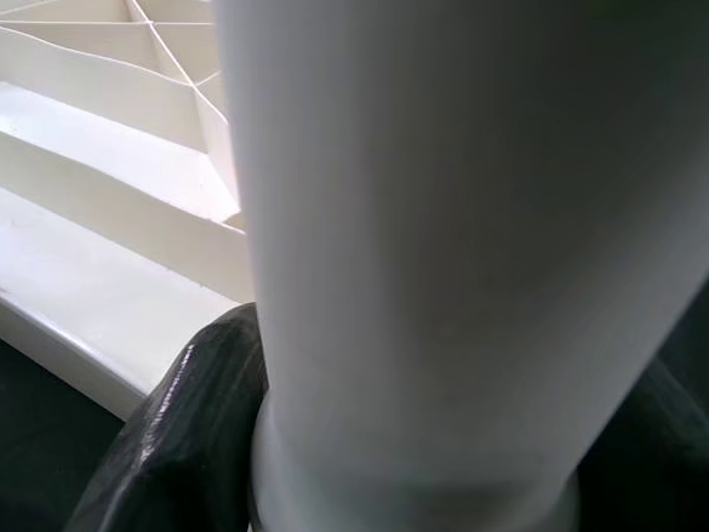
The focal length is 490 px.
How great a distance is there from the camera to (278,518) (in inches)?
2.41

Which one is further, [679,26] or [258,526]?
[258,526]

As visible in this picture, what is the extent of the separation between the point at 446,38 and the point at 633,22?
1.3cm

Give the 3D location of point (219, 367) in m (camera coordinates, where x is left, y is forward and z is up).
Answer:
(0.018, 0.063, -0.013)

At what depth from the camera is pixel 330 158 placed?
0.153 ft

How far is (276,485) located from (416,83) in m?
0.050

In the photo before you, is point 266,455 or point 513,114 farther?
point 266,455

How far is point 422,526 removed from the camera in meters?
0.055

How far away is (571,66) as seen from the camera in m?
0.037

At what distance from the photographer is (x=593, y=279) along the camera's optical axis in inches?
1.92

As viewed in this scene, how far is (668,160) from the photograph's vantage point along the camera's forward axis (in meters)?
0.042

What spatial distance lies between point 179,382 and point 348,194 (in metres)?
0.034

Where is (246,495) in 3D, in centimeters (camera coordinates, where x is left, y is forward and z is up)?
(1.4, 6.3, -3.0)

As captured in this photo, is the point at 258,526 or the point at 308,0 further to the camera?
the point at 258,526

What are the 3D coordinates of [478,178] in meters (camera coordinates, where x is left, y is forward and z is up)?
(-0.011, 0.043, 0.008)

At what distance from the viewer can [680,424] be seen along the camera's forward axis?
5.7cm

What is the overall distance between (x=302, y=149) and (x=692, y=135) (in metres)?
0.034

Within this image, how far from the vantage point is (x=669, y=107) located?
0.039m

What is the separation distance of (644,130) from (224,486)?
0.058 m

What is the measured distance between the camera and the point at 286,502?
0.061 metres
